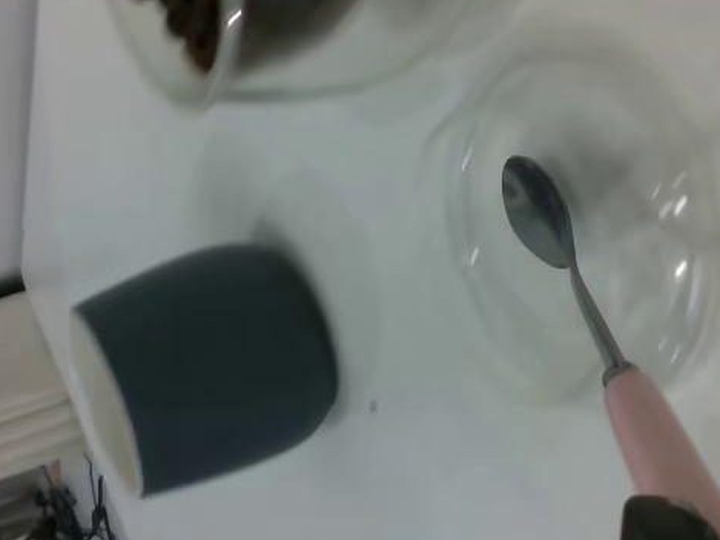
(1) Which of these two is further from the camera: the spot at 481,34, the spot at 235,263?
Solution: The spot at 235,263
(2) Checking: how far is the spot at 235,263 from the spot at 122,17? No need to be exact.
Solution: ~0.15 m
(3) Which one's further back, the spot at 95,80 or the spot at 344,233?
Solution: The spot at 95,80
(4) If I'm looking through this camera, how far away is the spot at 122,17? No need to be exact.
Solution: ~0.24 m
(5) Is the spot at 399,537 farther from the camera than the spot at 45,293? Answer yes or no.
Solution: No
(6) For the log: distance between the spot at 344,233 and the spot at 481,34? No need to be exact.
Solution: ~0.11 m
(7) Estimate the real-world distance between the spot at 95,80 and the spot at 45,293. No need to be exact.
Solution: ~0.42 m
